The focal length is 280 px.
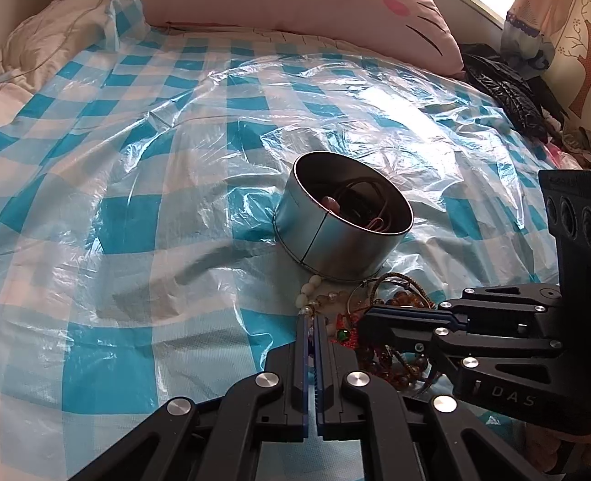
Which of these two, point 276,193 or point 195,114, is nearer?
point 276,193

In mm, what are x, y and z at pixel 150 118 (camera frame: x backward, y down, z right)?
(-263, -136, -161)

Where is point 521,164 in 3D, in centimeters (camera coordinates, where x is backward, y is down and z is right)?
(-49.5, -18.9, 53.6)

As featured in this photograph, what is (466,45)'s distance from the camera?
32.75 inches

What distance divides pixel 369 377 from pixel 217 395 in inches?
3.33

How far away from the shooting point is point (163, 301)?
0.515 feet

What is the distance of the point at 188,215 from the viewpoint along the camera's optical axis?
0.656ft

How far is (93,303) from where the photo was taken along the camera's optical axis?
0.454 feet

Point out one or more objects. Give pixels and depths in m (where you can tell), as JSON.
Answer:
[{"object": "round metal tin", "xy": [330, 247], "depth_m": 0.183}, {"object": "clear plastic sheet", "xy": [353, 105]}, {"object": "black bag", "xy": [509, 91], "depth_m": 0.708}]

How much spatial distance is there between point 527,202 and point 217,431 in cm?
48.2

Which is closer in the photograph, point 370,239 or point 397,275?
point 370,239

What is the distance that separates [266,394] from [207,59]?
61.7 centimetres

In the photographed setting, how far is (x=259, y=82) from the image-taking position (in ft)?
1.403

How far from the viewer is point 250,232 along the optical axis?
0.204 meters

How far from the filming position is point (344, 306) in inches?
7.52

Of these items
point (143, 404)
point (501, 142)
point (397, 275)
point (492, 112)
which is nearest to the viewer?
point (143, 404)

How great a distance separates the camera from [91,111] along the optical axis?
26.9 centimetres
